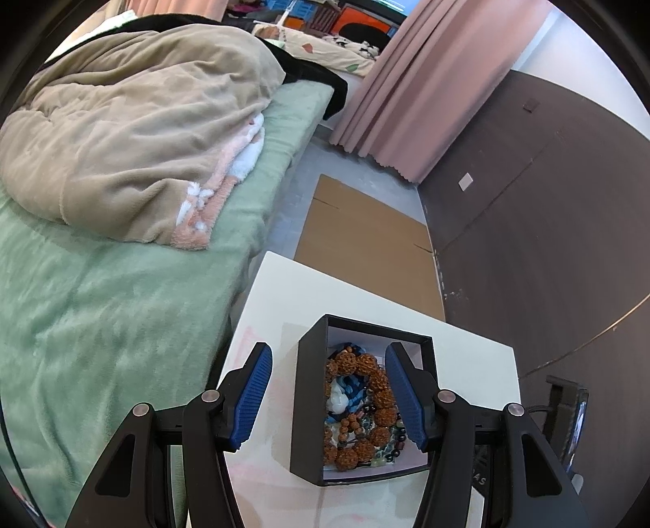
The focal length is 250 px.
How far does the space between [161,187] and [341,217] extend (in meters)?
0.934

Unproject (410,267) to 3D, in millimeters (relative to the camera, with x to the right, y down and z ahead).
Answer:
(379, -70, 1092)

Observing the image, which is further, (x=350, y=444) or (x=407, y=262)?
(x=407, y=262)

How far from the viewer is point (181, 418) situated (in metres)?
0.065

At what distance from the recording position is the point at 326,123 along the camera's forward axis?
4.306ft

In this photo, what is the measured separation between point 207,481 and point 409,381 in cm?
7.5

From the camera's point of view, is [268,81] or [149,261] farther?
[268,81]

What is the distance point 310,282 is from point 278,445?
15.9 cm

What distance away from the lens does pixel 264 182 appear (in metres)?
0.332

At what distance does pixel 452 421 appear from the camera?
61 millimetres

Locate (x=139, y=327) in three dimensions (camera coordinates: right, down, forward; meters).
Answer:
(-0.153, 0.036, 0.160)

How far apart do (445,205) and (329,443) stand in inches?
55.29

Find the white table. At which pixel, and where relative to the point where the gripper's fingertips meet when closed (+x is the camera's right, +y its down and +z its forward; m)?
(467, 366), offset (0.191, 0.079, 0.157)

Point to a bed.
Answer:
(102,305)

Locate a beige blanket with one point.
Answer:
(134, 134)

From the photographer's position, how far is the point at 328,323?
17.8cm

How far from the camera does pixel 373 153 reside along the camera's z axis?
1.431 meters

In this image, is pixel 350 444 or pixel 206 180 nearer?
pixel 350 444

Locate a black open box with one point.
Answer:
[309,406]

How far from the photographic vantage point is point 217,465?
47 millimetres

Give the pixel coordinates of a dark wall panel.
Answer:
(549,223)

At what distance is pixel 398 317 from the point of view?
0.921 ft
